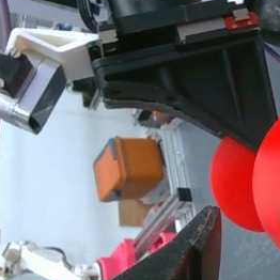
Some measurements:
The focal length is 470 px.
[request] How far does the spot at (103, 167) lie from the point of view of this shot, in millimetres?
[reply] around 1611 mm
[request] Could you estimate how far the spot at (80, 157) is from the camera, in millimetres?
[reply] around 2861 mm
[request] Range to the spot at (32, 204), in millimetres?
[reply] around 2653 mm
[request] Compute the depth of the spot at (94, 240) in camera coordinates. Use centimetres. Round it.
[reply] around 264 cm
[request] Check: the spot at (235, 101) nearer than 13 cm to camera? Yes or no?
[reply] no
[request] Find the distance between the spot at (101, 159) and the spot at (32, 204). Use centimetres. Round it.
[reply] around 115 cm
